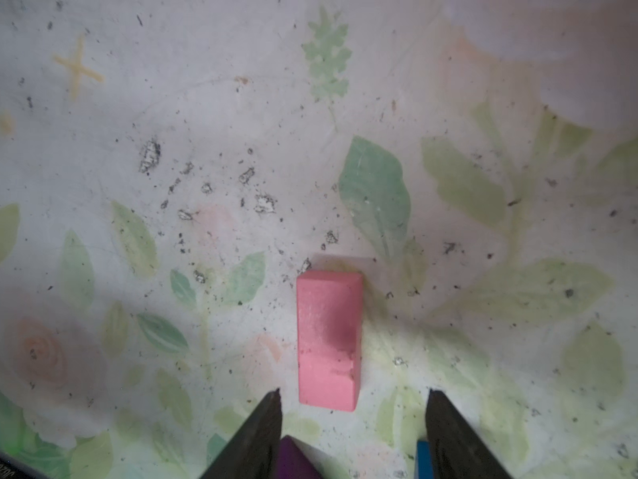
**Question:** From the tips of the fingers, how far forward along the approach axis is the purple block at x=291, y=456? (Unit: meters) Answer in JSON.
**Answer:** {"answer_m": 0.023}

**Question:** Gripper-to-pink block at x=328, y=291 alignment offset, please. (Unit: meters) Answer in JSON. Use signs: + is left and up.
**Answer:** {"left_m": 0.010, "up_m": 0.019}

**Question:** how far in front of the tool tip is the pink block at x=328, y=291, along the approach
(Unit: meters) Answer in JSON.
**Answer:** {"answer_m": 0.038}

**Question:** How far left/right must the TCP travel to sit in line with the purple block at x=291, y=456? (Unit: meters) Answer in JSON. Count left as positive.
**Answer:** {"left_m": 0.033}

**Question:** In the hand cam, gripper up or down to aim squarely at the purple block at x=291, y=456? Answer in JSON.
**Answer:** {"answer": "down"}

